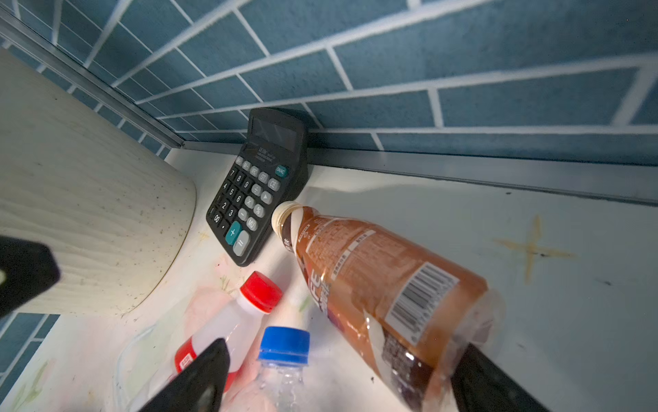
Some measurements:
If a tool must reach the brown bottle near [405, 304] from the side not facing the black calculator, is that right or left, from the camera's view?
right

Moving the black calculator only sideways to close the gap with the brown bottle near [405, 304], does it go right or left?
right

